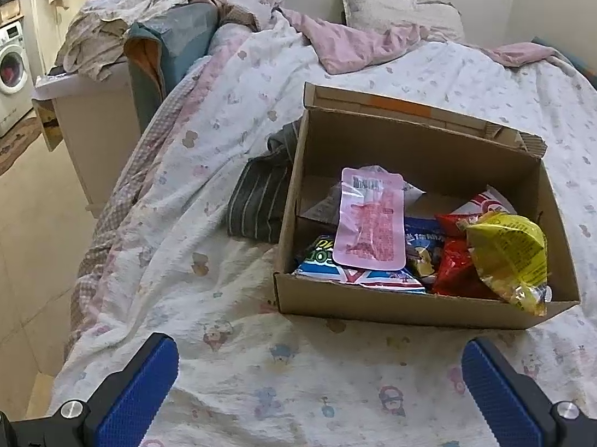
### need width of the pink snack pouch
0.056 m.

### When you look at this photo, can you tell me which of the two, the pink snack pouch or the pillow at column 370, row 8, is positioned farther away from the camera that took it?
The pillow.

### what depth is the cardboard box at column 448, row 153 at
0.349 m.

### What's the length of the vector from the pillow at column 370, row 8 to the cardboard box at column 448, row 153?
1.333 m.

